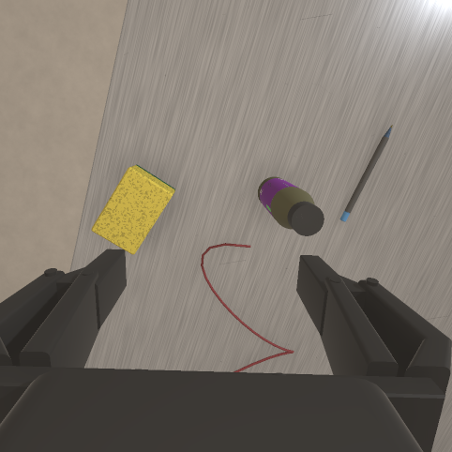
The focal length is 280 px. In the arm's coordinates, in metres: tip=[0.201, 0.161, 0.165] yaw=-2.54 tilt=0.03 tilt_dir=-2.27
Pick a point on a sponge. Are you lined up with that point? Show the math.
Sponge: pixel (133, 208)
Where the gripper would land: (209, 189)
Error right in the image ~ -0.093 m
Error up in the image ~ -0.020 m
Image right, in the arm's axes = (cos(yaw), sin(yaw)) = (cos(-2.54), sin(-2.54)) = (-0.824, -0.566)
Image up, in the arm's axes = (-sin(yaw), cos(yaw)) = (0.566, -0.824)
Move = error right * image right + error up * image up = -0.093 * (-0.824, -0.566) + (-0.020) * (0.566, -0.824) = (0.065, 0.069) m
Target = tip + move = (0.201, 0.161) + (0.065, 0.069) = (0.266, 0.230) m
Distance to move = sqrt(0.065**2 + 0.069**2) = 0.095 m
Lined up (within 0.02 m)? 0.095 >= 0.02, so no
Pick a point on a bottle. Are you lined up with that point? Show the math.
Bottle: pixel (291, 206)
Where the gripper would land: (209, 189)
Error right in the image ~ 0.078 m
Error up in the image ~ 0.006 m (as if seen from straight overhead; perspective puts the point's pixel below the landing spot)
Image right, in the arm's axes = (cos(yaw), sin(yaw)) = (cos(-2.54), sin(-2.54)) = (-0.824, -0.566)
Image up, in the arm's axes = (-sin(yaw), cos(yaw)) = (0.566, -0.824)
Move = error right * image right + error up * image up = 0.078 * (-0.824, -0.566) + 0.006 * (0.566, -0.824) = (-0.061, -0.049) m
Target = tip + move = (0.201, 0.161) + (-0.061, -0.049) = (0.140, 0.112) m
Distance to move = sqrt((-0.061)**2 + (-0.049)**2) = 0.078 m
Lined up (within 0.02 m)? 0.078 >= 0.02, so no
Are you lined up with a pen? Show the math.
Pen: pixel (366, 174)
Where the gripper would land: (209, 189)
Error right in the image ~ 0.210 m
Error up in the image ~ 0.025 m
Image right, in the arm's axes = (cos(yaw), sin(yaw)) = (cos(-2.54), sin(-2.54)) = (-0.824, -0.566)
Image up, in the arm's axes = (-sin(yaw), cos(yaw)) = (0.566, -0.824)
Move = error right * image right + error up * image up = 0.210 * (-0.824, -0.566) + 0.025 * (0.566, -0.824) = (-0.159, -0.139) m
Target = tip + move = (0.201, 0.161) + (-0.159, -0.139) = (0.042, 0.022) m
Distance to move = sqrt((-0.159)**2 + (-0.139)**2) = 0.211 m
Lined up (within 0.02 m)? 0.211 >= 0.02, so no
